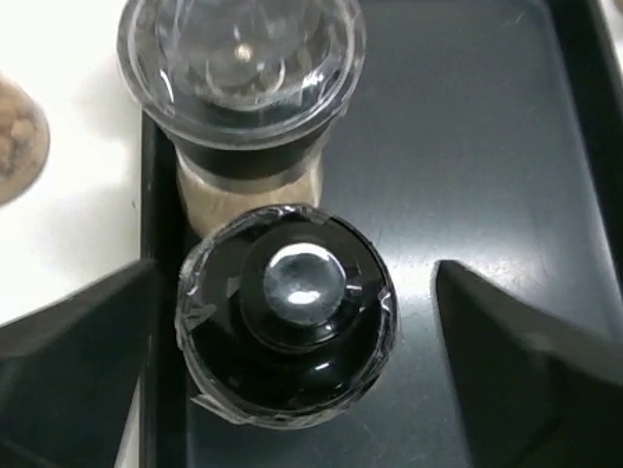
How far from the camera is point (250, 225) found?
141 mm

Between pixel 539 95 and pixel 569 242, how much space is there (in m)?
0.08

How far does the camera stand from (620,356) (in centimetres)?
8.1

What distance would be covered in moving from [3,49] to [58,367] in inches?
9.36

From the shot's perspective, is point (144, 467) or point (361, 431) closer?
point (144, 467)

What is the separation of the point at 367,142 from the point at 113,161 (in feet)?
0.41

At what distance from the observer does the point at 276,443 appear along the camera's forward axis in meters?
0.23

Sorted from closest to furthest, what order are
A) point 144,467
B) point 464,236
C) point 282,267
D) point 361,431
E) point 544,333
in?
point 544,333, point 282,267, point 144,467, point 361,431, point 464,236

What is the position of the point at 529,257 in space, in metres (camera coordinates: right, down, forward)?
(0.107, 0.011, 0.266)

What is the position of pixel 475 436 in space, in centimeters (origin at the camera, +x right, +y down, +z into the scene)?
(3.5, 4.4, 11.8)

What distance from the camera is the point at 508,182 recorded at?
0.908 ft

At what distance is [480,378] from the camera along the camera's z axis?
113mm

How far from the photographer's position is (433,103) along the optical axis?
28.6 cm

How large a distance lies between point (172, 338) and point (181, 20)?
0.14 metres

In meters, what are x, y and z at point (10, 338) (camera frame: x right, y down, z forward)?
(-0.052, 0.018, 0.093)

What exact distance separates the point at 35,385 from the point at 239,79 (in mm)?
79

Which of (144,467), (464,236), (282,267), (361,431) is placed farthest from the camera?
(464,236)

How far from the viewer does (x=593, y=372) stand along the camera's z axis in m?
0.07

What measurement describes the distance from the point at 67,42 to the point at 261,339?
0.738ft

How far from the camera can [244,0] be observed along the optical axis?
135 millimetres

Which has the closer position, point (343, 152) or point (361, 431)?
point (361, 431)

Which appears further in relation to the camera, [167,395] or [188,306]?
[167,395]

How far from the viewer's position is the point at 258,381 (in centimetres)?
13.1
